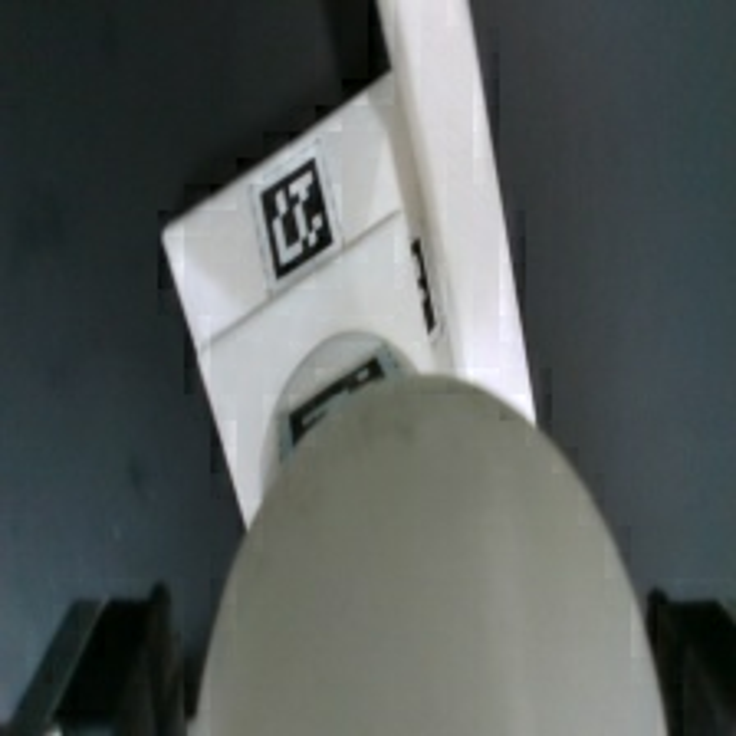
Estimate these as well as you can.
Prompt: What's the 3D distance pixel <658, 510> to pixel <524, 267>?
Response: Roughly 9.3 cm.

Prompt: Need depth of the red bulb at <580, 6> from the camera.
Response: The camera can't see the red bulb from here.

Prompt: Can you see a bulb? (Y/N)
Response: Y

